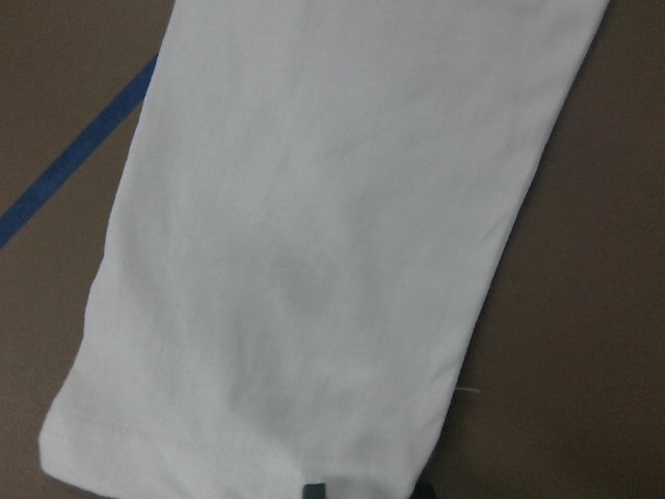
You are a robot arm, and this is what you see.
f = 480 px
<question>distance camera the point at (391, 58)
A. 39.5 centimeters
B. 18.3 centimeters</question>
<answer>B</answer>
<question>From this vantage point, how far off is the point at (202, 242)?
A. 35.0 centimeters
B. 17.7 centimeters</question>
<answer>B</answer>
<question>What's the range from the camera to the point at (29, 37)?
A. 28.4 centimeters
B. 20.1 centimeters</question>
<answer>B</answer>
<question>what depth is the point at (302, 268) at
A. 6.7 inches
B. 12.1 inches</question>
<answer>A</answer>
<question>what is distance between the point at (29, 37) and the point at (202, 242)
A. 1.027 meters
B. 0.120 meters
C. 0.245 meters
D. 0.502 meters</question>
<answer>B</answer>
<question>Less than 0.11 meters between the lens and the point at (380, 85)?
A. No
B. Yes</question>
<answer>A</answer>
